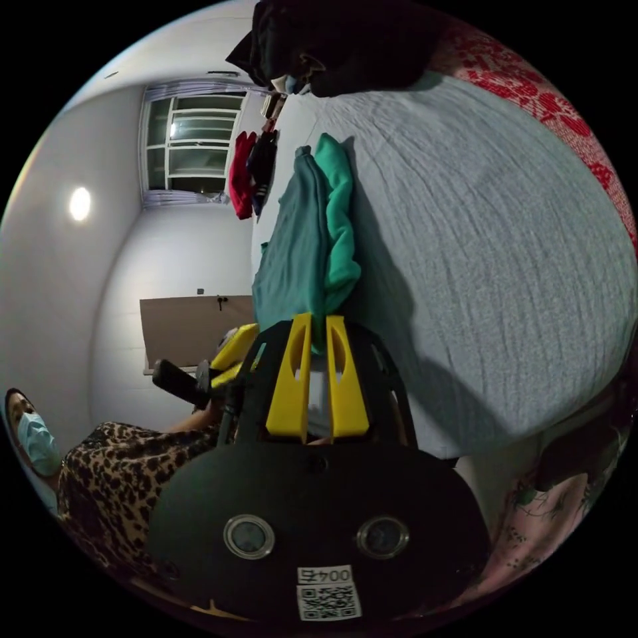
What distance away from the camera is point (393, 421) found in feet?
0.204

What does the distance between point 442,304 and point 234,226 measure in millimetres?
3854

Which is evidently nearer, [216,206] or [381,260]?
[381,260]

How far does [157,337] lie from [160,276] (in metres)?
1.189

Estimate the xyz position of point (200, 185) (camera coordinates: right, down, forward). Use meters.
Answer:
(-2.462, -2.841, 2.669)

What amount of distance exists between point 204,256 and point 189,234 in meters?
0.678

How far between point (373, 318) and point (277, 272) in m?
0.307

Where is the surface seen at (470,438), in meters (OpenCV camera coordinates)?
(0.109, 0.083, 0.094)

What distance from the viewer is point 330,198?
0.635ft

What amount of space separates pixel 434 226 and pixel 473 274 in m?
0.049

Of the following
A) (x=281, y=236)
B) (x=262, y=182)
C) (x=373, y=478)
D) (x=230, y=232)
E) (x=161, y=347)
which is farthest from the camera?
(x=230, y=232)

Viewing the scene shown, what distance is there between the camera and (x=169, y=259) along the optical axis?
237.9cm

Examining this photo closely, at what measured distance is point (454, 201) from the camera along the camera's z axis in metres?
0.097

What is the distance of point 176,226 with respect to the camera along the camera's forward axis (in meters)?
2.592

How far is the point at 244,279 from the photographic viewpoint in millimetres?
2778

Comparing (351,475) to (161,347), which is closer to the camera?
(351,475)

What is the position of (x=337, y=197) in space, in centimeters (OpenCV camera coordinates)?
(1.9, -14.5, 18.2)

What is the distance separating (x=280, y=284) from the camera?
39.9cm

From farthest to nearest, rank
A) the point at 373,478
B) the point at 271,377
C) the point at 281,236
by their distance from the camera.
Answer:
the point at 281,236, the point at 271,377, the point at 373,478

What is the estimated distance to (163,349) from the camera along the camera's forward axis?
5.895 feet

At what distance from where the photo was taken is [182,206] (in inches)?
107.18

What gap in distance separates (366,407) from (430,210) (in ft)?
0.489

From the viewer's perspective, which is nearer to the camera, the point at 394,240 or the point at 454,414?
the point at 454,414
